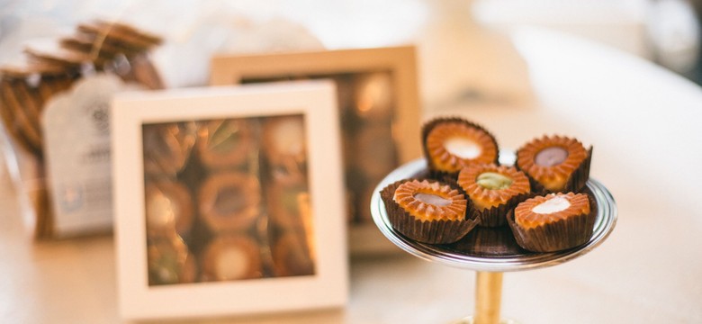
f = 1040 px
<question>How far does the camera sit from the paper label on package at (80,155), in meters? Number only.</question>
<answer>0.675</answer>
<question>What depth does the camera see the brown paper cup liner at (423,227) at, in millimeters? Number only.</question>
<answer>502</answer>
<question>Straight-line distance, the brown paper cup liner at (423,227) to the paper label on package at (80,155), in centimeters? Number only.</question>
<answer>27.5</answer>
